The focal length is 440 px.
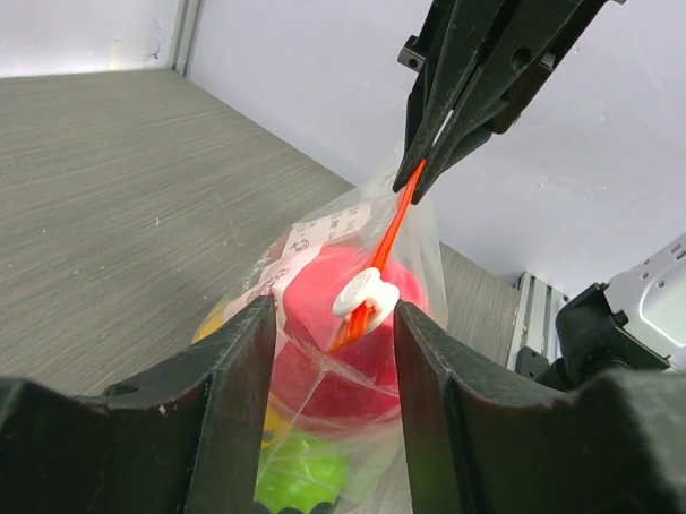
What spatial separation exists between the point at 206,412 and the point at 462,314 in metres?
0.520

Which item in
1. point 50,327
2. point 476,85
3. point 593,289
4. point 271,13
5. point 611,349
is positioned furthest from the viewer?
point 271,13

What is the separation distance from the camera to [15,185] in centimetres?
42.0

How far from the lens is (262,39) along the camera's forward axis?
75.1cm

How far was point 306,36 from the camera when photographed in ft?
2.359

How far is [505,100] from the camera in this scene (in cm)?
23.8

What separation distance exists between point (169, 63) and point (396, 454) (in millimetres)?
779

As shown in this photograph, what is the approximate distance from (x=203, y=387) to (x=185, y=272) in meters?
0.372

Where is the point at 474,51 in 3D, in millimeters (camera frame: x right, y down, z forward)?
(59, -93, 199)

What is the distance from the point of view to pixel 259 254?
0.488 m

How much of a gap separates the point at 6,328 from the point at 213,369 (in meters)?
0.314

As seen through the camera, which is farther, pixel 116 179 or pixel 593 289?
pixel 116 179

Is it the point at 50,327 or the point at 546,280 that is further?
the point at 546,280

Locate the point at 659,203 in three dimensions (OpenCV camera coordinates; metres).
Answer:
(0.441, -0.075, 0.616)

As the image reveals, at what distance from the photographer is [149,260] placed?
16.37 inches

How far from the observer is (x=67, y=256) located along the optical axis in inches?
15.01

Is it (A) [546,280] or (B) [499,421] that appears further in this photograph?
(A) [546,280]

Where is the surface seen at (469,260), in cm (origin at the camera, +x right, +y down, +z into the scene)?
(19.2, 0.6, 67.7)

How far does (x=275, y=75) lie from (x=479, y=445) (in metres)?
0.797

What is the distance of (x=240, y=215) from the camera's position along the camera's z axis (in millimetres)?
530

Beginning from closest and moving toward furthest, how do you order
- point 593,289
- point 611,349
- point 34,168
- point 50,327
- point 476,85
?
point 476,85
point 50,327
point 611,349
point 593,289
point 34,168

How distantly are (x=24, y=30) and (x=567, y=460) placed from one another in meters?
0.758

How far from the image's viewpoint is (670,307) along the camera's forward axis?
343 mm
